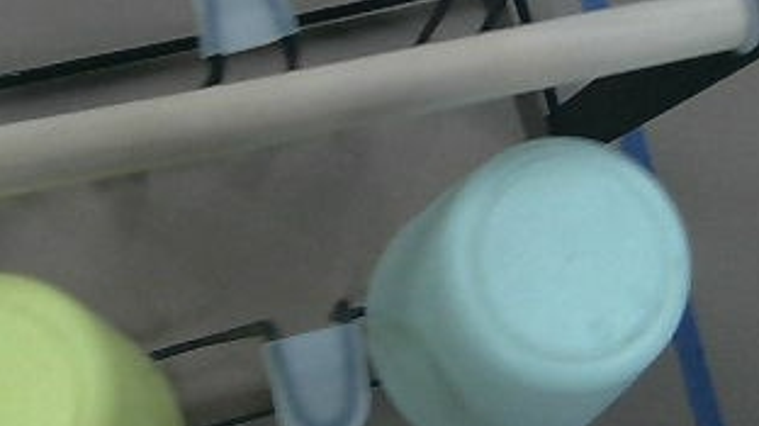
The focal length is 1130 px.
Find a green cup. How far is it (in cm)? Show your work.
Pixel: (533, 298)
Edges: (441, 200), (617, 395)
Span in the image = √((617 − 441)² + (395 − 200)²) = 263 px
True span ≈ 5.9 cm
Distance = focal length × true span ÷ span in the image = 1130 × 5.9 ÷ 263 = 25.3 cm
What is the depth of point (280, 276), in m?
0.40
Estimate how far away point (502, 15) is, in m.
0.43
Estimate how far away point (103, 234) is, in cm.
39.3
